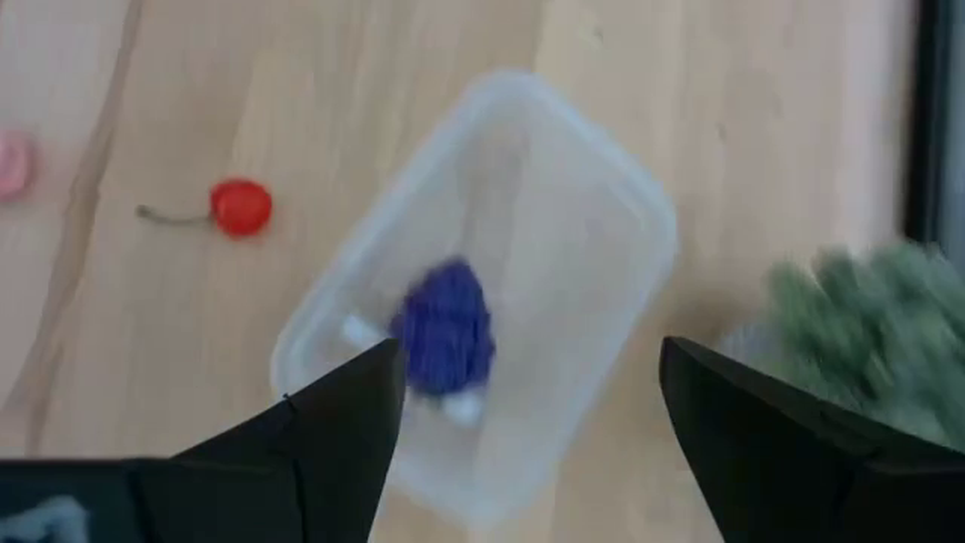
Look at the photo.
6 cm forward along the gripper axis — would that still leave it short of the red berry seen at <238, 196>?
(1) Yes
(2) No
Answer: (1) Yes
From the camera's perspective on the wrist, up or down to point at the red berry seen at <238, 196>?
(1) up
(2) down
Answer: (1) up
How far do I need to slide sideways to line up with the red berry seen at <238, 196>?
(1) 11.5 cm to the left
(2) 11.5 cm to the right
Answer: (1) 11.5 cm to the left
